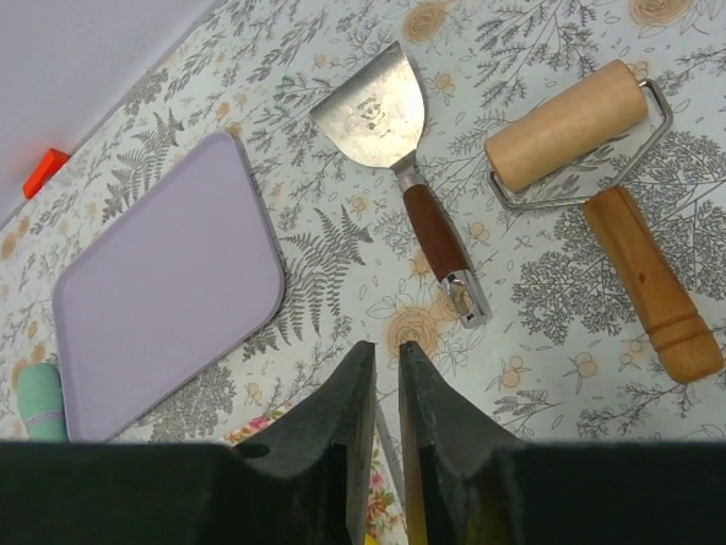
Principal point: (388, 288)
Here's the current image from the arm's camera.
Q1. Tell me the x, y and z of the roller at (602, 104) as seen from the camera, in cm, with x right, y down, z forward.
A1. (12.6, -10.8, 31.1)

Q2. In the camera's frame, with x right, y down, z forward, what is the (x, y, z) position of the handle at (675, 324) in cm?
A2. (14.9, 1.9, 27.4)

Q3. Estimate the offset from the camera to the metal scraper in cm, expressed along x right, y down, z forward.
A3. (-1.7, -13.7, 42.2)

